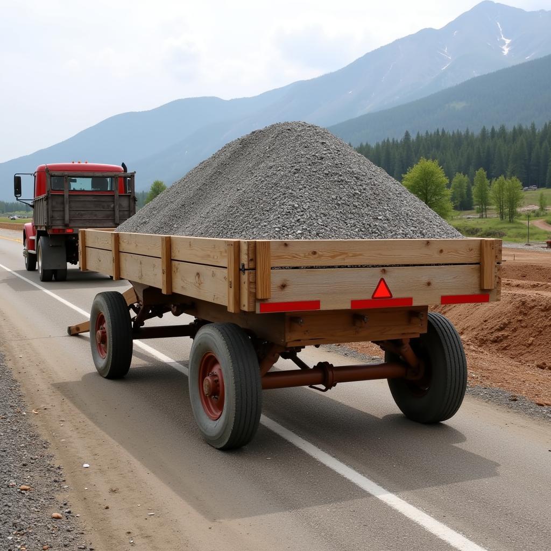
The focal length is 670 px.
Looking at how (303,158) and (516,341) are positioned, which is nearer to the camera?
(303,158)

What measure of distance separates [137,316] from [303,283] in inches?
135

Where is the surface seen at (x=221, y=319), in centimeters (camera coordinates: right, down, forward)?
(-43, 35, 535)

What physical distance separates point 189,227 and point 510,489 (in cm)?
348

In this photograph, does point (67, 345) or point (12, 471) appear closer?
point (12, 471)

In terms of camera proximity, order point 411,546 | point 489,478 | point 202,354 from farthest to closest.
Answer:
point 202,354 > point 489,478 > point 411,546

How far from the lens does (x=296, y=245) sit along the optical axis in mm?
4305

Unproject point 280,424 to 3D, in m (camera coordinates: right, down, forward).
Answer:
(0.04, 1.24, 5.54)

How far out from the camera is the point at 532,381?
699 centimetres

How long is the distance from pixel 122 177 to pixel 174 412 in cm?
1192

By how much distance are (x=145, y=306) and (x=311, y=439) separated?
258cm

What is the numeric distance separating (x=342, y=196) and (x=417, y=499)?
2.51m

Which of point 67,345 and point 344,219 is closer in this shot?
point 344,219

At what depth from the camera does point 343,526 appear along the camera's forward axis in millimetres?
3641

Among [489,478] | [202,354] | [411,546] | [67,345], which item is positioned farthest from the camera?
[67,345]

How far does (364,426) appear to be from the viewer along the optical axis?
17.9 ft

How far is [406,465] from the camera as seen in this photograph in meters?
4.58

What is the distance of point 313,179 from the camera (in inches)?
221

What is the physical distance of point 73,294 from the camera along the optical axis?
14758mm

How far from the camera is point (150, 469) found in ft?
14.9

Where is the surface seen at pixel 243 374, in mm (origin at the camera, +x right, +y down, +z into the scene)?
(-223, 687, 4637)

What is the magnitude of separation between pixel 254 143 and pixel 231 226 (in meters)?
1.72

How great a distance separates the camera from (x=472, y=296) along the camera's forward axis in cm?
489
